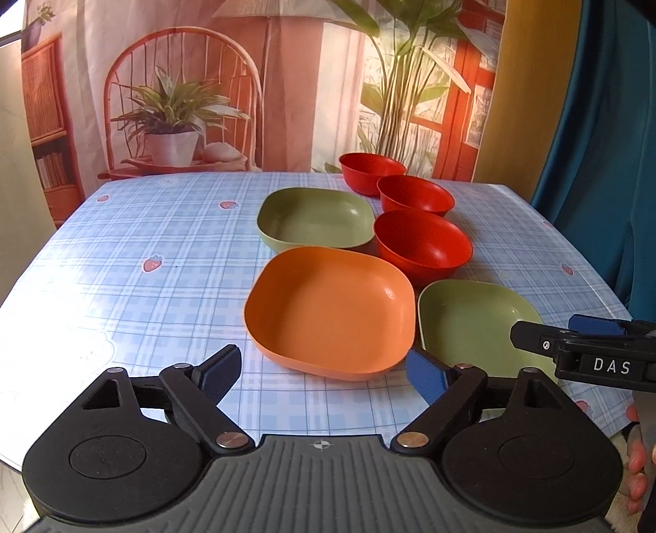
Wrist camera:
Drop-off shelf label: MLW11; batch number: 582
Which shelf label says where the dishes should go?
The dishes should go to the shelf labelled MLW11.

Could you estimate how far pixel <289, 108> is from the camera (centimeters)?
55.6cm.

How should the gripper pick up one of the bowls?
Pinch it gently by the rim.

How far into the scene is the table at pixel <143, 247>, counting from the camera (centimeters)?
The camera is 34.4cm from the table at pixel <143, 247>.

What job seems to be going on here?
Probably sorting or stacking dishes.

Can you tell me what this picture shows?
A black gripper reaches toward a table with a blue checked cloth, where red bowls and green and orange square dishes are laid out in front of a backdrop of plants and a chair.

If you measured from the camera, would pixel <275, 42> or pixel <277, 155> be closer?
Pixel <275, 42> is the nearer one.

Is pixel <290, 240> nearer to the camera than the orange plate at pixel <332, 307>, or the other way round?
The orange plate at pixel <332, 307>.

